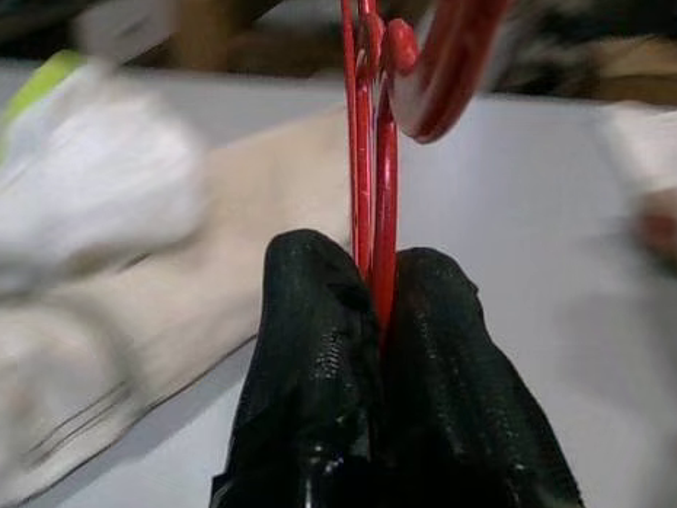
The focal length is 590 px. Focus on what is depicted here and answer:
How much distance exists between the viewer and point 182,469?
243 millimetres

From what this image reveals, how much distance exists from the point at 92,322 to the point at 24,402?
0.041 metres

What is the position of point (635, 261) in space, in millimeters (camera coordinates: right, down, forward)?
(185, 4, 374)

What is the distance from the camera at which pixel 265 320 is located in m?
0.073

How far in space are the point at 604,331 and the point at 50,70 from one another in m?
0.398

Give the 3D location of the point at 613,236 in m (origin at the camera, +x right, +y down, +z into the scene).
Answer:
(0.183, -0.012, 0.398)

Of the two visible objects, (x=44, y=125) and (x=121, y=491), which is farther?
(x=44, y=125)

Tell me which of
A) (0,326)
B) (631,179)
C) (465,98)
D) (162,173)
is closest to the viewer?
(465,98)

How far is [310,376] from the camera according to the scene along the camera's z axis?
0.062 m

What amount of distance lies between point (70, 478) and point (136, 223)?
0.129 meters

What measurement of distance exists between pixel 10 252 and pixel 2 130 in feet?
0.450

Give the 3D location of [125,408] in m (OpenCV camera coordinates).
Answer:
(-0.091, 0.066, 0.254)

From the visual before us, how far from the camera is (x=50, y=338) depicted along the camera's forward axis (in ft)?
0.780

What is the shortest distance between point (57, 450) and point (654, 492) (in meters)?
0.235

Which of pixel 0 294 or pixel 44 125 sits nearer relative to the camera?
pixel 0 294

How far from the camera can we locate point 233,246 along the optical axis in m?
0.335

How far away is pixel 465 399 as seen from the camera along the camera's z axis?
6.4cm

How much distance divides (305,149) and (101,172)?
0.607ft

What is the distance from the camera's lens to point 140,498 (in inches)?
9.15

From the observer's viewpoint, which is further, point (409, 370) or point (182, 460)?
point (182, 460)

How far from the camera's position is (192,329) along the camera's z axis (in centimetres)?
27.6

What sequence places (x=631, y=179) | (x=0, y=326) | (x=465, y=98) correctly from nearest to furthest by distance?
(x=465, y=98) → (x=0, y=326) → (x=631, y=179)

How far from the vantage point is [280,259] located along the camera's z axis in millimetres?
79
